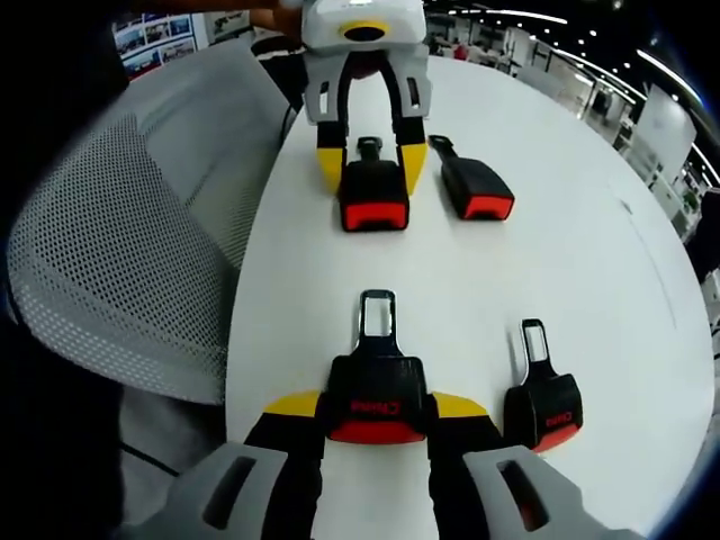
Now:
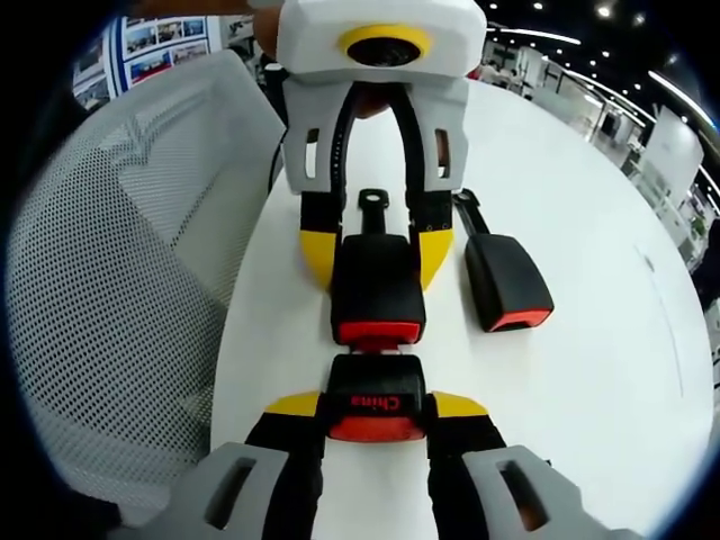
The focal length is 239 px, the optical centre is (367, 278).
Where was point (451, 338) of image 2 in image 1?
[435, 225]
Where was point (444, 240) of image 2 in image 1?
[421, 151]
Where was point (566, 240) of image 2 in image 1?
[535, 174]
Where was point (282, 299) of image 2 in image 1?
[300, 208]
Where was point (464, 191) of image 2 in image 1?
[440, 137]
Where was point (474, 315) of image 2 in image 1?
[452, 211]
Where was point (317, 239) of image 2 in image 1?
[329, 154]
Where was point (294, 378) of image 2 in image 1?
[311, 257]
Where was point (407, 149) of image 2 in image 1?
[391, 94]
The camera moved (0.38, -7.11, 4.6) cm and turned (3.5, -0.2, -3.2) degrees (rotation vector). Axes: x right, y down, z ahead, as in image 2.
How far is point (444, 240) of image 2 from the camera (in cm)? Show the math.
Same point in image 1: (421, 151)
Lens distortion: too large to triangulate
Depth ≈ 14.1 cm
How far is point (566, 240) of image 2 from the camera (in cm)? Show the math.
Same point in image 1: (535, 174)
Lens distortion: too large to triangulate
Depth ≈ 21.3 cm
